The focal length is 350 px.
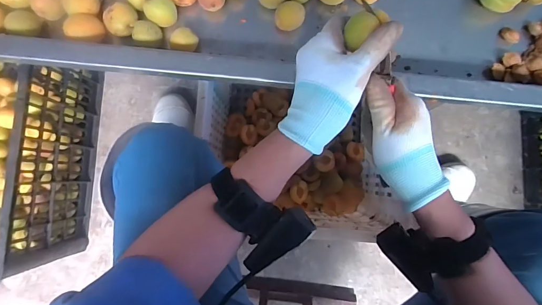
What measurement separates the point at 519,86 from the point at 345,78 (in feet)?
0.77

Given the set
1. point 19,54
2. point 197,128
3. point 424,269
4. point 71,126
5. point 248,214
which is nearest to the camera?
point 248,214

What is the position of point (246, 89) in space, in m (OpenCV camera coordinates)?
(-0.062, -0.158, 0.861)

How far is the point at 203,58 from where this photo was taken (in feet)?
1.30

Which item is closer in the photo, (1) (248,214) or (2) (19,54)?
(1) (248,214)

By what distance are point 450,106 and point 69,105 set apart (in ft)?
2.82

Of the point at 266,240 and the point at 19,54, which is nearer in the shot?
the point at 266,240

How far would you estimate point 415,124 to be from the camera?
0.33 meters

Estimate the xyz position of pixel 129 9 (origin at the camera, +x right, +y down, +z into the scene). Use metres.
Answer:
(-0.174, -0.175, 0.421)

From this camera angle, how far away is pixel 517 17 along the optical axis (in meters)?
0.44

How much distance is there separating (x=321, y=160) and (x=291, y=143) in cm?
44.9

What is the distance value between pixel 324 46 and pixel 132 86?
66.1cm

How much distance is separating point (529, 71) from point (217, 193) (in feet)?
1.35

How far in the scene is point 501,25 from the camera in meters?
0.45

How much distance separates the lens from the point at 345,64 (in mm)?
302

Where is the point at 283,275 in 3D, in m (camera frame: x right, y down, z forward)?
(0.029, 0.287, 0.834)

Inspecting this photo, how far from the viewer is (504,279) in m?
0.33

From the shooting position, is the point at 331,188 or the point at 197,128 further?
the point at 331,188

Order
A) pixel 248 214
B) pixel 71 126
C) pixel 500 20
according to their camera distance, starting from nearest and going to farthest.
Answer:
pixel 248 214
pixel 500 20
pixel 71 126

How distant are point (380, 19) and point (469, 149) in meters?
0.68

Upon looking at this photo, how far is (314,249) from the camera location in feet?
2.70

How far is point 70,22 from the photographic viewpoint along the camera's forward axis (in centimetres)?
40.9

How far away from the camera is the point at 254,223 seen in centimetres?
32.0
